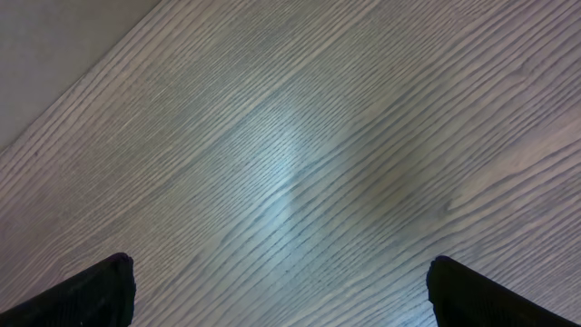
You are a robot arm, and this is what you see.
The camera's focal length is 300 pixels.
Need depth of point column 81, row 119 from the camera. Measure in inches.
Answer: 13.8 inches
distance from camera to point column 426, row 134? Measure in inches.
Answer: 11.8 inches
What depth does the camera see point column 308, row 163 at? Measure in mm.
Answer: 315 millimetres
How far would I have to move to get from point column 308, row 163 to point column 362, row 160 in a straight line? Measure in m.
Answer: 0.057 metres
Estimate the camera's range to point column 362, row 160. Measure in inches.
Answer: 12.1 inches
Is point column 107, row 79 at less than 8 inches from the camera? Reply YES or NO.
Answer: NO
